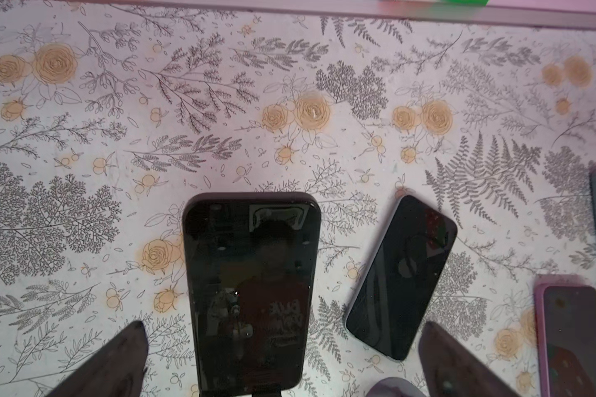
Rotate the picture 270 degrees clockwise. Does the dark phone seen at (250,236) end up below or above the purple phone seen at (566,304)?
below
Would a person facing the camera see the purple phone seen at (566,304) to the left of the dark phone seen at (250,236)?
yes
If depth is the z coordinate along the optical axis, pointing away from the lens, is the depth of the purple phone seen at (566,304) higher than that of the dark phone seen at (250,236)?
yes
